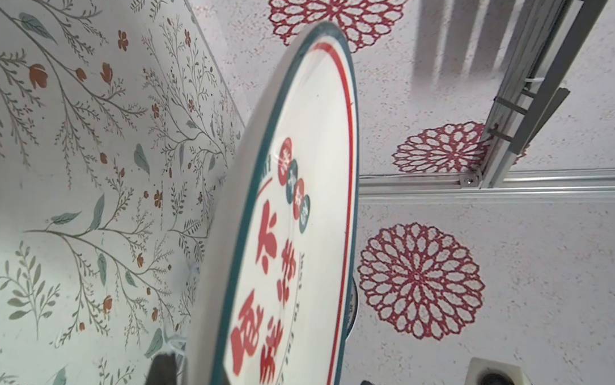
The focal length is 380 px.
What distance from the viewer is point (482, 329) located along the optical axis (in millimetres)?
822

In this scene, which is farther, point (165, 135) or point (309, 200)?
point (165, 135)

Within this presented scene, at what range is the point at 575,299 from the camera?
0.829 metres

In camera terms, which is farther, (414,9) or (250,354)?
(414,9)

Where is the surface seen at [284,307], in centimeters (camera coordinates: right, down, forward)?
(-1.3, 4.9, 18.3)

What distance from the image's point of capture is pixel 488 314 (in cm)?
82.9

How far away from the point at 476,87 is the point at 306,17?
289mm

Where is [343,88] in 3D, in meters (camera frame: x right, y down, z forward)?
(0.014, -0.046, 0.187)

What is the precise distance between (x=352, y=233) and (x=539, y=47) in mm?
303

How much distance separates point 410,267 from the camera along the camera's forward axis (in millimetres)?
874

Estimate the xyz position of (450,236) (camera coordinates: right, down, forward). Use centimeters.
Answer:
(26.2, 7.6, 89.2)

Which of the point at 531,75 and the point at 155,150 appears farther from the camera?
the point at 531,75

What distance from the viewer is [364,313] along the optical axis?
84.9cm

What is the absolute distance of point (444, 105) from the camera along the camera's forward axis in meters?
0.711

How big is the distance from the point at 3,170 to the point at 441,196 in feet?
2.791

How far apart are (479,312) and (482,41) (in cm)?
46.4

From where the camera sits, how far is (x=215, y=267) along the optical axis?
0.245ft

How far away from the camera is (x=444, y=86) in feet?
2.182

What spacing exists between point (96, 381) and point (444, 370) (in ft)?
2.221

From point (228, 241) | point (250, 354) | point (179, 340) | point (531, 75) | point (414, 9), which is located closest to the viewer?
point (228, 241)

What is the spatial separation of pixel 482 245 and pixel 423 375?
10.08 inches

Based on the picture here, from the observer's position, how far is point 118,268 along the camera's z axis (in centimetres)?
28.2

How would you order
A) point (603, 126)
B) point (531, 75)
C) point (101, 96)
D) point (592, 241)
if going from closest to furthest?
point (101, 96), point (531, 75), point (603, 126), point (592, 241)
